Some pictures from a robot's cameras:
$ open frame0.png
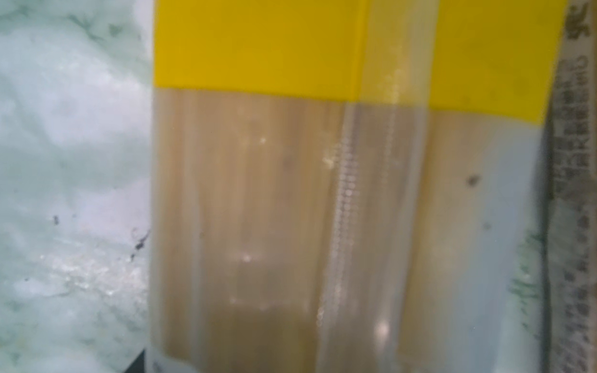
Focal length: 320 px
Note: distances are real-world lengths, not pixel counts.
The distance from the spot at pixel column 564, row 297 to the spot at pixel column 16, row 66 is 16 centimeters.
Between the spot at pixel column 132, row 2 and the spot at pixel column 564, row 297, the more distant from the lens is the spot at pixel column 564, row 297.
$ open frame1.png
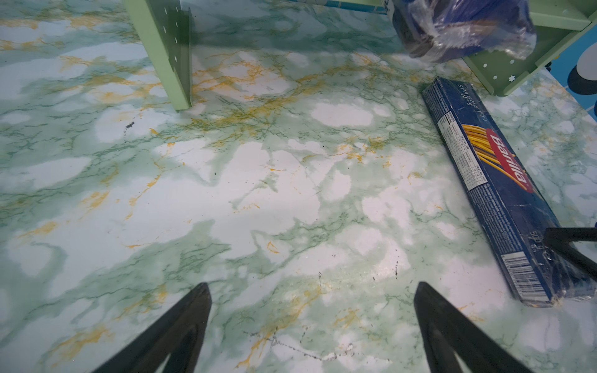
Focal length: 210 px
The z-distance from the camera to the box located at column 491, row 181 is 23 centimeters.
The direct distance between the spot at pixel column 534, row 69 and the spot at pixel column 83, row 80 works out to 59 centimeters.
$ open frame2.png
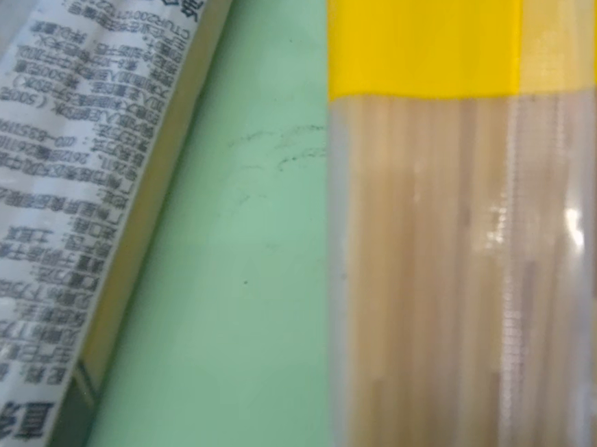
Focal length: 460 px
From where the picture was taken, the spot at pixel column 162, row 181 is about 15 centimeters away.
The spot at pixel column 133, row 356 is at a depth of 14 centimeters.
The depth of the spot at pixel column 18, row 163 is 14 centimeters.
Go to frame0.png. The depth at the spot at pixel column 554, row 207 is 10 centimeters.
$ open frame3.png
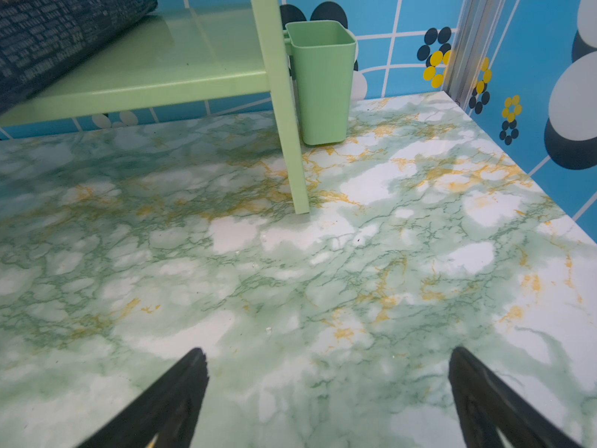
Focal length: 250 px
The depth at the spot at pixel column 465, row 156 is 27 centimeters.
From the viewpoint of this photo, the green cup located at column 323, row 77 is 24 centimeters away.
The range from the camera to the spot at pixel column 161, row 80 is 15 centimeters.
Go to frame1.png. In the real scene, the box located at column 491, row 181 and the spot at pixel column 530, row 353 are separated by 15 centimeters, point to point.
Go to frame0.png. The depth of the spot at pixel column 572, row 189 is 9 centimeters.
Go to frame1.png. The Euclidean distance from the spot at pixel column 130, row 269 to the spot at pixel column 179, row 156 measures 9 centimeters.
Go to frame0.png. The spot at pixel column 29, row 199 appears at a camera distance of 8 centimeters.
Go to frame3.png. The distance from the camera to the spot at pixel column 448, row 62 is 37 centimeters.
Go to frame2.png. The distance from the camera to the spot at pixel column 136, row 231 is 15 centimeters.
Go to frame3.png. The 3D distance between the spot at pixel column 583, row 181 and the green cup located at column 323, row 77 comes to 29 centimeters.
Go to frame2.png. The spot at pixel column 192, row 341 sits 14 centimeters from the camera.
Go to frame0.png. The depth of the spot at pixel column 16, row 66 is 8 centimeters.
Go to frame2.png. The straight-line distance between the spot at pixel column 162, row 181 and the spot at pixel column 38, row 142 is 3 centimeters.
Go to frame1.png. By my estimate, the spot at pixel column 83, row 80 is 21 centimeters from the camera.
